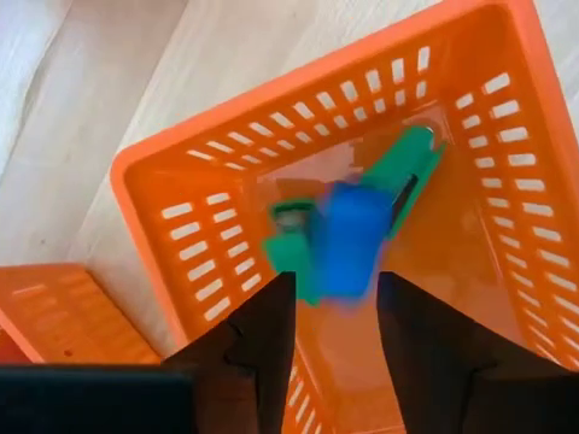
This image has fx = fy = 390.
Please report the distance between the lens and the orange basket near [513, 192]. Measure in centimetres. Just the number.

11.7

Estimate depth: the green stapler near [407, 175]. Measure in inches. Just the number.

5.1

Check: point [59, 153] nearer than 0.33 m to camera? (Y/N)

Y

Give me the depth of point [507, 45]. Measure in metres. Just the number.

0.091

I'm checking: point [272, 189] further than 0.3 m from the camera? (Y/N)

N

